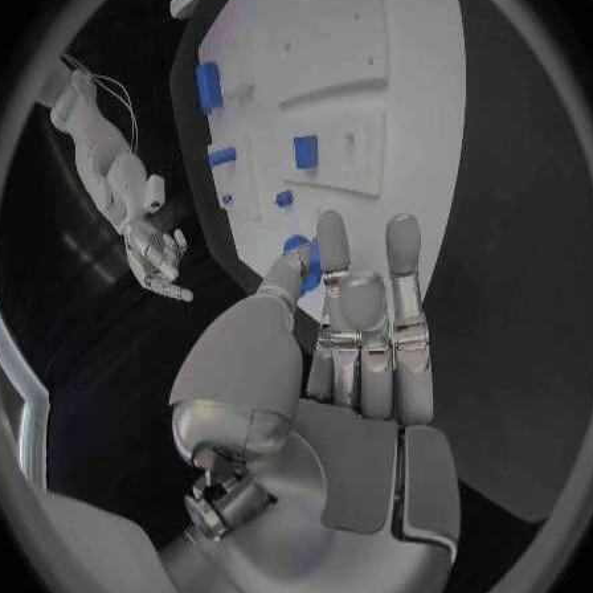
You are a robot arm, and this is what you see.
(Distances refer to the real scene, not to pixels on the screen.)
Any idea how far the spot at (144, 318) is from the spot at (441, 322)?
1.460 metres
Estimate how far from the lens the spot at (163, 440) is.
0.517 metres
need distance the spot at (404, 133) to the spot at (387, 147)
0.016 metres
Check: the spot at (404, 133) nearer than 0.038 metres to camera? Yes or no?
No
